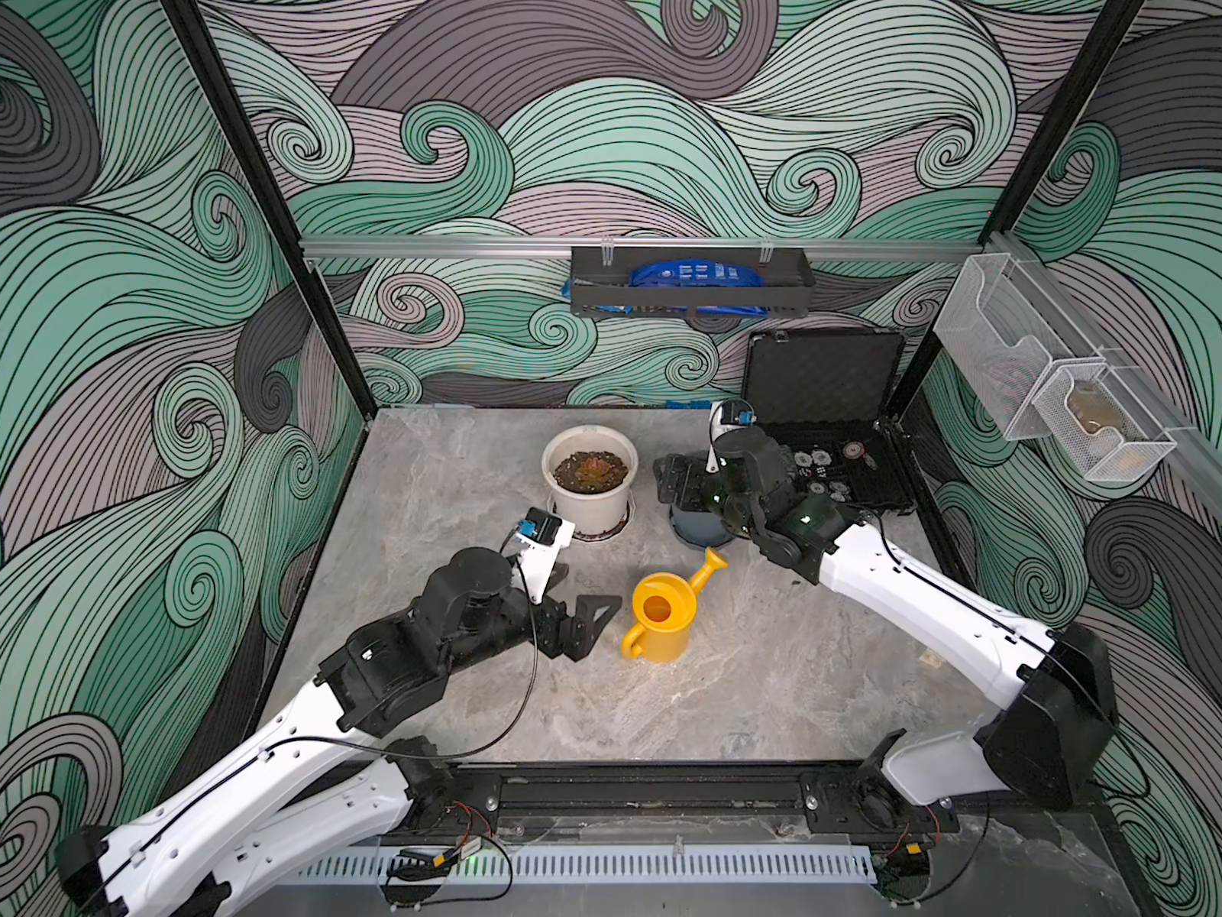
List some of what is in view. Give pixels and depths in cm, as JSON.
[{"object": "red-green succulent in white pot", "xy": [584, 471], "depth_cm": 97.9}]
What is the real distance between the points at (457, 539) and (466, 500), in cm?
8.9
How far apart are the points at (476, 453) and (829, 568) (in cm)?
80.0
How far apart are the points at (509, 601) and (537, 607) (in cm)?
9.3
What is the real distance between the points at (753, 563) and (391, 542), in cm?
65.8
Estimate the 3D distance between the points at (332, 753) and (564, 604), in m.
0.229
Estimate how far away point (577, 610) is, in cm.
58.3
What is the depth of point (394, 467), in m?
1.136
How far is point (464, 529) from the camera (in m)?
1.035
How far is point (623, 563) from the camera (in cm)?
98.6
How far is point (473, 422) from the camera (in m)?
1.209
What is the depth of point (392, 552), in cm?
100.1
